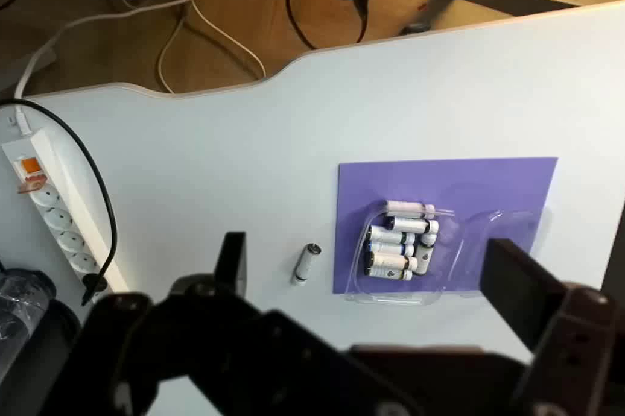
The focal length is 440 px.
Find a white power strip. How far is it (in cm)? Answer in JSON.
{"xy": [31, 154], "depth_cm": 60.3}
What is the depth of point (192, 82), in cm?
134.7
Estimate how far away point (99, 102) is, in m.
0.608
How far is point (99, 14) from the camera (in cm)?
127.6
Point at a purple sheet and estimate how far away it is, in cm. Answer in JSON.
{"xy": [491, 189], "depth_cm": 68.3}
